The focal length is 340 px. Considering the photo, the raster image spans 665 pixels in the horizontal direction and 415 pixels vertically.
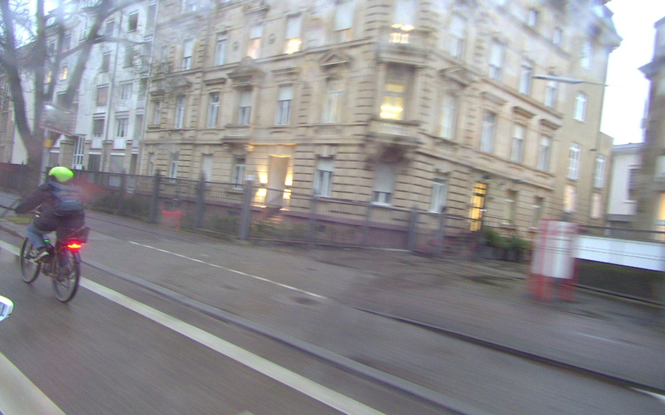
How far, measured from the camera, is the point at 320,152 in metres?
17.1

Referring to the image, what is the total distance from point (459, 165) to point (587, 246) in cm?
863

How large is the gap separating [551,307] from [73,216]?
8.53m

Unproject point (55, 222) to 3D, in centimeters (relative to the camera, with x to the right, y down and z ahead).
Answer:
(-348, 6, 427)

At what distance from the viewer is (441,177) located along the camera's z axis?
17.2 m

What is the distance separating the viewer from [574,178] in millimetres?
24017

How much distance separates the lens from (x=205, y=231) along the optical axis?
41.2 ft

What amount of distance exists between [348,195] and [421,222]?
3.73m

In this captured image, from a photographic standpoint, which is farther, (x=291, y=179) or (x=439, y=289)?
(x=291, y=179)

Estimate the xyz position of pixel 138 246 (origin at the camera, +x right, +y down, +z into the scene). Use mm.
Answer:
(-5345, 769, 9318)

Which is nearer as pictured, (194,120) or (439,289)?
(439,289)

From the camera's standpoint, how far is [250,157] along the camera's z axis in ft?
65.4

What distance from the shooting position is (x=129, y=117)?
26963mm

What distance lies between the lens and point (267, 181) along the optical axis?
19.2 metres

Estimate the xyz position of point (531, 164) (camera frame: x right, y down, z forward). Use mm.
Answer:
(12197, -3100, 21129)

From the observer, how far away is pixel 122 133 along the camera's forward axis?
28.1 metres

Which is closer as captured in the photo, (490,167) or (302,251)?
(302,251)

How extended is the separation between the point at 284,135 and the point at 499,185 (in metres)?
12.5

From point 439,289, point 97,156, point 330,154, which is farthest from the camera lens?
point 97,156

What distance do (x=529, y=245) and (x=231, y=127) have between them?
58.5 feet

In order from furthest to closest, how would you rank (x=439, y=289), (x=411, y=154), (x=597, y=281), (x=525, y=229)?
(x=525, y=229), (x=411, y=154), (x=597, y=281), (x=439, y=289)

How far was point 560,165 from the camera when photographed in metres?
22.8

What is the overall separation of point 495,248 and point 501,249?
0.34m
